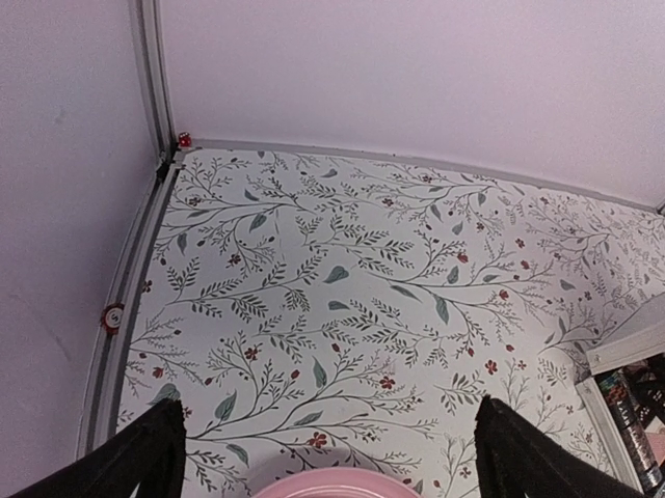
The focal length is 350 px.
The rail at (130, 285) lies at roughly 0.366 m from the camera.
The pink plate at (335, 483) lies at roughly 0.255 m from the camera.
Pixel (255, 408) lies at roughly 0.302 m from the camera.
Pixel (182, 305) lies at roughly 0.351 m from the camera.
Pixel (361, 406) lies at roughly 0.319 m from the camera.
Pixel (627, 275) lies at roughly 0.484 m from the camera.
